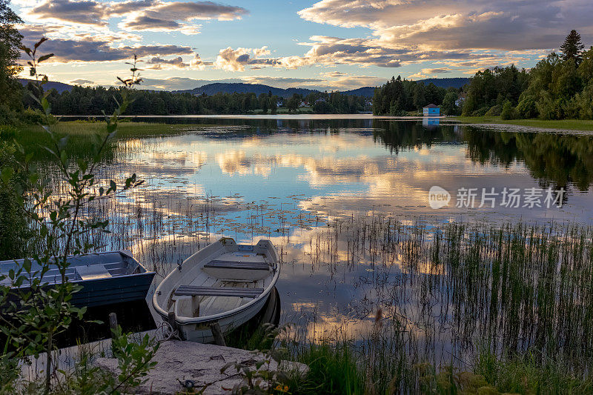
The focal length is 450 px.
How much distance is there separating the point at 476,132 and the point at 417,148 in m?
27.4

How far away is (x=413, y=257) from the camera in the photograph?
12.5m

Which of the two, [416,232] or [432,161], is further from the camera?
[432,161]

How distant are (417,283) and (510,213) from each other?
849 cm

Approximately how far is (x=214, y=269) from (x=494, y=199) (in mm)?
14110

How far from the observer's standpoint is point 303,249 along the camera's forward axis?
536 inches

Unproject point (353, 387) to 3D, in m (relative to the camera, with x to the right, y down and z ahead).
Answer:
(0.78, 2.63, 6.23)

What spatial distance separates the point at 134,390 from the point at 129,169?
24.7 m

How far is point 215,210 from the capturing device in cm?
1830

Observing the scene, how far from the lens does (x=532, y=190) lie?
22.5 m

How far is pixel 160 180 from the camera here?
82.0 ft

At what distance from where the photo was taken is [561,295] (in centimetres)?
882

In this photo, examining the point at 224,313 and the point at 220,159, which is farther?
the point at 220,159

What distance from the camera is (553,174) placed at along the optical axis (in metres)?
27.3

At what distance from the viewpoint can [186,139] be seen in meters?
53.5

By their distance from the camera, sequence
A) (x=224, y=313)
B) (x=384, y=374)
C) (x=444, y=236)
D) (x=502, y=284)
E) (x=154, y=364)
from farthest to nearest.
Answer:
1. (x=444, y=236)
2. (x=502, y=284)
3. (x=224, y=313)
4. (x=384, y=374)
5. (x=154, y=364)

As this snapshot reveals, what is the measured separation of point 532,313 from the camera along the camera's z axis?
876cm

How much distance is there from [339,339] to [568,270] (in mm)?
6065

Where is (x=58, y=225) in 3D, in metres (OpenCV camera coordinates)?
(-2.10, 0.25, 3.98)

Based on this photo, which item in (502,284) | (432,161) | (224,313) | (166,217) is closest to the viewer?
(224,313)

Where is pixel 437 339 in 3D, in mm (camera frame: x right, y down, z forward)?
(2645, 2652, 8445)

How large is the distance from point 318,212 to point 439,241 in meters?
6.19
